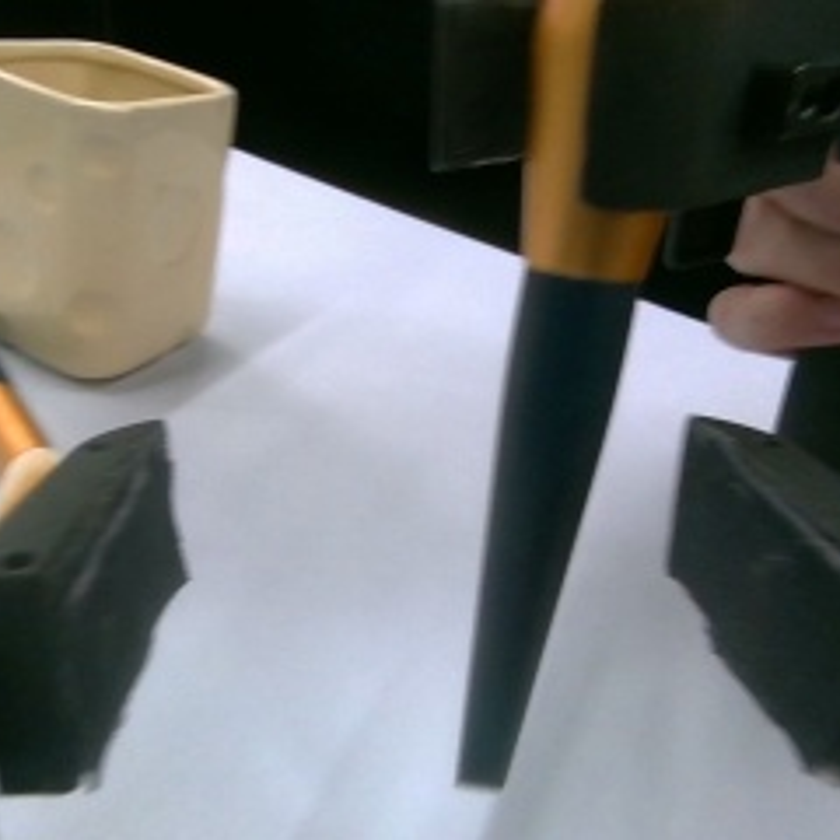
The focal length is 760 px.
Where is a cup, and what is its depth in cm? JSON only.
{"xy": [89, 127], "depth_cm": 23.9}
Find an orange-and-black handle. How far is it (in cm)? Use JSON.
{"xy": [589, 246], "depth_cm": 9.3}
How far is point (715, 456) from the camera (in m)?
0.09
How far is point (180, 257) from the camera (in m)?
0.30
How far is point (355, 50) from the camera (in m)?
0.80
